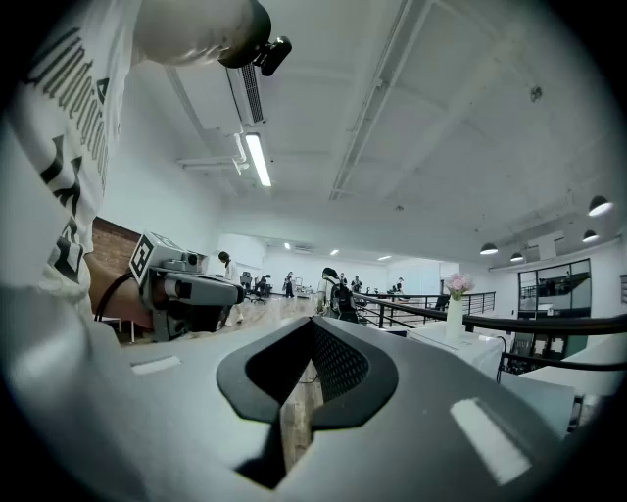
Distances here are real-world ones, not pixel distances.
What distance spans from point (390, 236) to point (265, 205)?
3.613 metres

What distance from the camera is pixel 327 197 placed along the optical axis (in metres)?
3.860

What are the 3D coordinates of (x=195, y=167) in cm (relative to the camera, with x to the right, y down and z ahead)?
(-203.1, -136.0, 190.4)

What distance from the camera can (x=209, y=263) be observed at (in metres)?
3.177

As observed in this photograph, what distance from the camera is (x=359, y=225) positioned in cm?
393.5

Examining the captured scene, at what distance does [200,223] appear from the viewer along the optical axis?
2.788 metres

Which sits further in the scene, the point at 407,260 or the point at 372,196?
the point at 407,260

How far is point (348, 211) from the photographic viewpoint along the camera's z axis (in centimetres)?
392.7

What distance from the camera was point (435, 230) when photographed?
13.630 ft

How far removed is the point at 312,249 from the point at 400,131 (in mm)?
4765

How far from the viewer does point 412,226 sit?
4089mm

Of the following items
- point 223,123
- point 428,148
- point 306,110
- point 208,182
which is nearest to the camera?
point 223,123

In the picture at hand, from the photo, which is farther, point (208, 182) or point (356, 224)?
point (356, 224)

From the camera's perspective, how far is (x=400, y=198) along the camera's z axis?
3610mm

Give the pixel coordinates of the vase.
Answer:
[454, 309]

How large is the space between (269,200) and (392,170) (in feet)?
9.964

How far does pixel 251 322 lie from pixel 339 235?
317.3 cm

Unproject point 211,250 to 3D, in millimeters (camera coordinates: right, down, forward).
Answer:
(-2641, 78, 3283)
